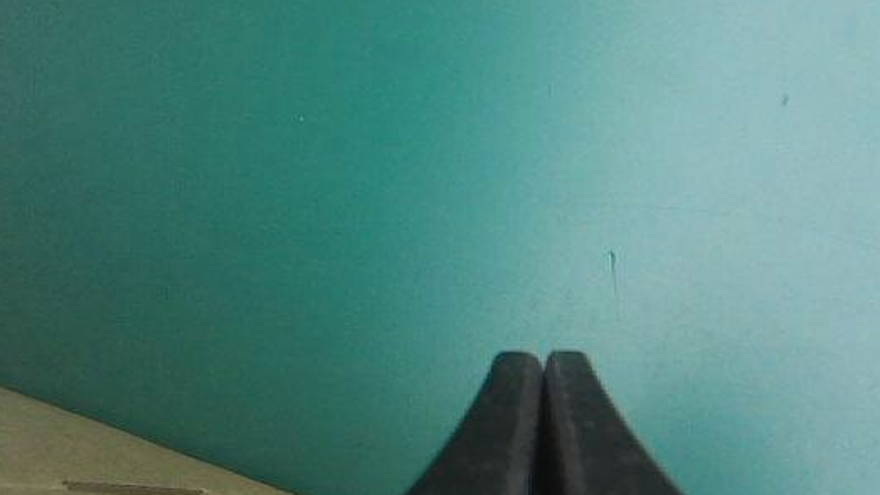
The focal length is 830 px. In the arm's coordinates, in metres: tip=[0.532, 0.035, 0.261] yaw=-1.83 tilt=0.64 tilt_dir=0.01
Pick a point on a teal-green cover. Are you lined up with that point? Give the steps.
Teal-green cover: at (500, 83)
Going straight down, the gripper lands at: (631, 409)
Gap right in the picture ≈ -0.053 m
Gap up in the picture ≈ 0.130 m
Picture right, in the arm's axes = (cos(yaw), sin(yaw)) = (cos(-1.83), sin(-1.83)) = (-0.256, -0.967)
Picture up, in the arm's axes = (-sin(yaw), cos(yaw)) = (0.967, -0.256)
Move = gap right × picture right + gap up × picture up = -0.053 × (-0.256, -0.967) + 0.130 × (0.967, -0.256) = (0.139, 0.018) m
Goal = tip + move = (0.532, 0.035) + (0.139, 0.018) = (0.671, 0.053) m
Length of the move = √(0.139² + 0.018²) = 0.140 m
Lined up (within 0.02 m)? 0.140 ≥ 0.02, so no
